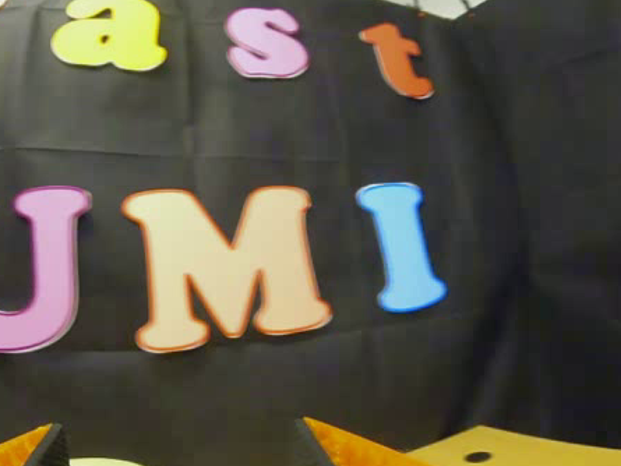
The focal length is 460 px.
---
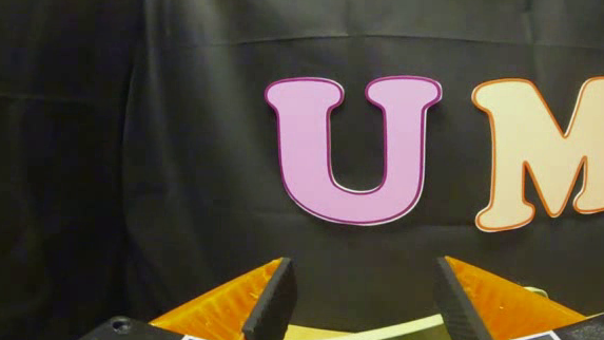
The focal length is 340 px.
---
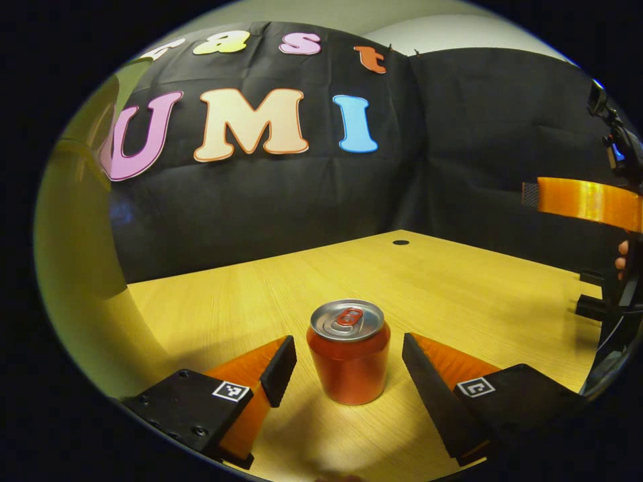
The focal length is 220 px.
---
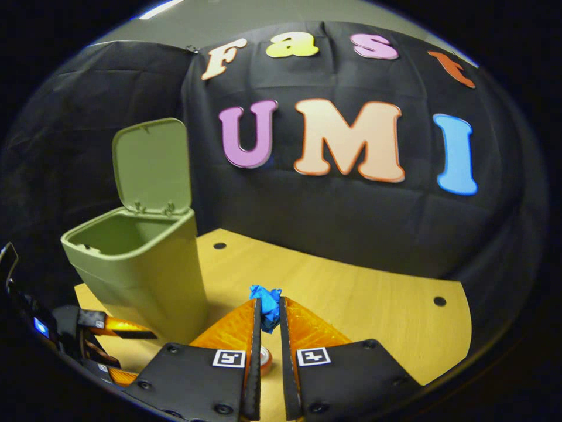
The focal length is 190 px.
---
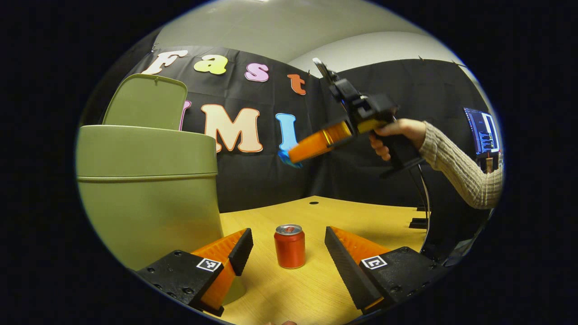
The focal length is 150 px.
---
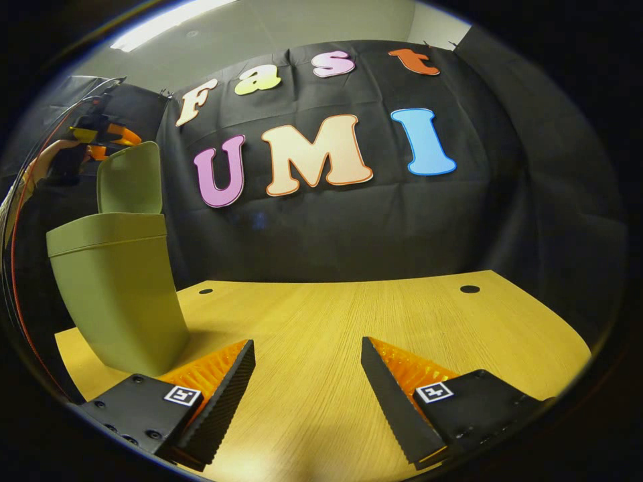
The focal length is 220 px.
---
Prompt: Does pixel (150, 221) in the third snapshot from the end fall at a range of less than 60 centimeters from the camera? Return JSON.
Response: {"answer": true}

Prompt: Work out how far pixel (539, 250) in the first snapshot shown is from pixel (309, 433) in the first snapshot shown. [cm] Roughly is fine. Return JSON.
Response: {"answer_cm": 99}

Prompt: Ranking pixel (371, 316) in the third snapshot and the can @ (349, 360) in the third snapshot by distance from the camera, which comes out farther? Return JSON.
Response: {"answer": "pixel (371, 316) in the third snapshot"}

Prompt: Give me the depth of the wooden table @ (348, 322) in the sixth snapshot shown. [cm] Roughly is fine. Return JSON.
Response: {"answer_cm": 44}

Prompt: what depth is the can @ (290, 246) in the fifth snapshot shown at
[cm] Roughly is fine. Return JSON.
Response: {"answer_cm": 23}

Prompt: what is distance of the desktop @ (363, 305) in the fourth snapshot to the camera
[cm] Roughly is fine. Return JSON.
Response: {"answer_cm": 43}

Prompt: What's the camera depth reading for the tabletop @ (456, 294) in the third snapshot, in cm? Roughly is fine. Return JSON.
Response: {"answer_cm": 33}

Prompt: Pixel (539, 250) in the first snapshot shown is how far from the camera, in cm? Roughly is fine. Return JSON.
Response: {"answer_cm": 96}

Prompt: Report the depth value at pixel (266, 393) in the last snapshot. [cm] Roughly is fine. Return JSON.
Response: {"answer_cm": 22}

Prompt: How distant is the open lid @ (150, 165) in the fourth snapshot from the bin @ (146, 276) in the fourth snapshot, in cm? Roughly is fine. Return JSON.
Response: {"answer_cm": 22}

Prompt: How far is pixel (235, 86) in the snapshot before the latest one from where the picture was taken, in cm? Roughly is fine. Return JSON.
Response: {"answer_cm": 71}

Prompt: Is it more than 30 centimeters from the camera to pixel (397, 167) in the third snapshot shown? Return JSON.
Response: {"answer": true}

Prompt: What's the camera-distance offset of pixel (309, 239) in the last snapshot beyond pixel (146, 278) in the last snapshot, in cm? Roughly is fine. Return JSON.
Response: {"answer_cm": 49}

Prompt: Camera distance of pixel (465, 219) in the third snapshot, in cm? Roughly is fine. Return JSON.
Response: {"answer_cm": 74}

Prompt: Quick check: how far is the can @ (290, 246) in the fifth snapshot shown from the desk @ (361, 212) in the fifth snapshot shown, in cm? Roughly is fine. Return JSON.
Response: {"answer_cm": 48}

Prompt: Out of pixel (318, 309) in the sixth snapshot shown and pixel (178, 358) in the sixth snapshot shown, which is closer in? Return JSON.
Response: {"answer": "pixel (178, 358) in the sixth snapshot shown"}

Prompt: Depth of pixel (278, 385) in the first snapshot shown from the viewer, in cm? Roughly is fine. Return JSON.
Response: {"answer_cm": 72}

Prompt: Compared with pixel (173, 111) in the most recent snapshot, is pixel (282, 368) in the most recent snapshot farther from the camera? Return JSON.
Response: {"answer": false}

